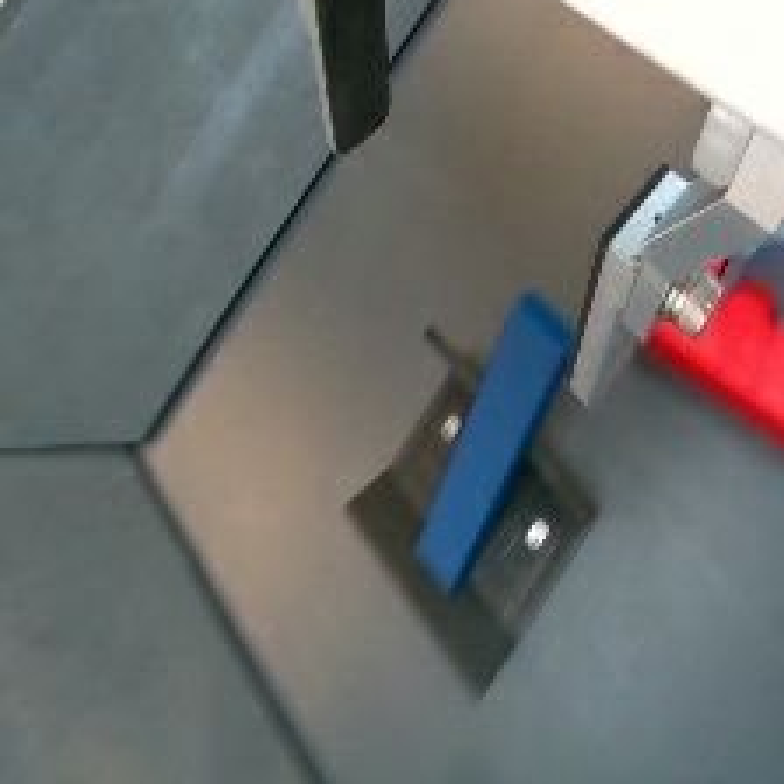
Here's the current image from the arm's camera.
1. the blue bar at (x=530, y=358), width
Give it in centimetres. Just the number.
3.5
